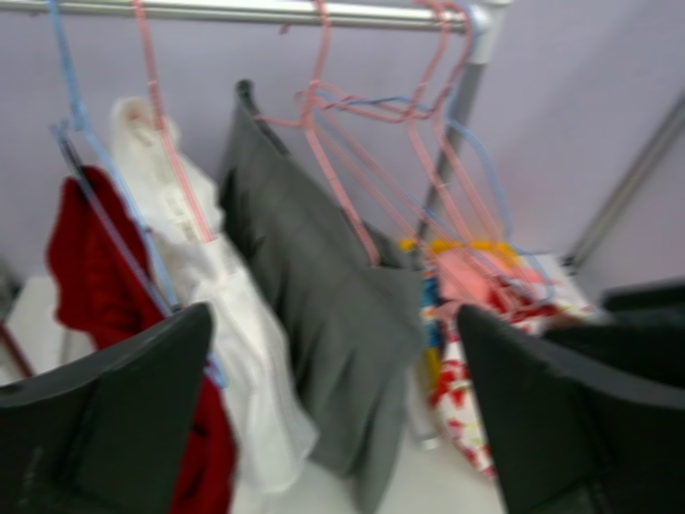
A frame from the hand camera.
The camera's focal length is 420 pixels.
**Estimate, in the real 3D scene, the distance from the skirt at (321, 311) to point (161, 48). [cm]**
About 39.1 centimetres.

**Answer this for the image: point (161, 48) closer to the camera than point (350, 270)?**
No.

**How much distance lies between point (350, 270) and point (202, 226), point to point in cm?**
About 14.0 centimetres.

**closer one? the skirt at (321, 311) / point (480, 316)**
Point (480, 316).

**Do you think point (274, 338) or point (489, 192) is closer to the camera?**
Point (274, 338).

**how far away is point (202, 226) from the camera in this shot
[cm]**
About 37.7 centimetres.

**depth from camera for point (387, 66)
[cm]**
About 58.9 centimetres.

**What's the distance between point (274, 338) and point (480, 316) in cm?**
About 26.7 centimetres.

